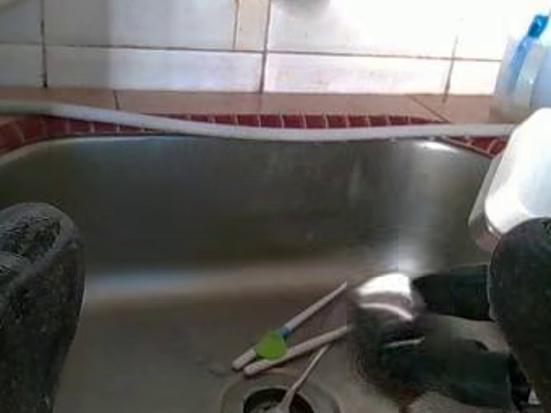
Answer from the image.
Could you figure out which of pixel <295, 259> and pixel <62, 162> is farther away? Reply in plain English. Between pixel <295, 259> and pixel <62, 162>, the more distant from the lens is pixel <295, 259>.
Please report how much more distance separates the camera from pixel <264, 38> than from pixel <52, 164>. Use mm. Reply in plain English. Pixel <264, 38> sits deeper in the scene than pixel <52, 164>, by 118 mm.
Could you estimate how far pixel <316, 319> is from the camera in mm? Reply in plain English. The picture puts pixel <316, 319> at a depth of 541 mm.
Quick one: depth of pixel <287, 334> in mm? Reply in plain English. Pixel <287, 334> has a depth from the camera of 522 mm.
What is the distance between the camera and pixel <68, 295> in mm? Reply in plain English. From the lens, pixel <68, 295> is about 93 mm away.
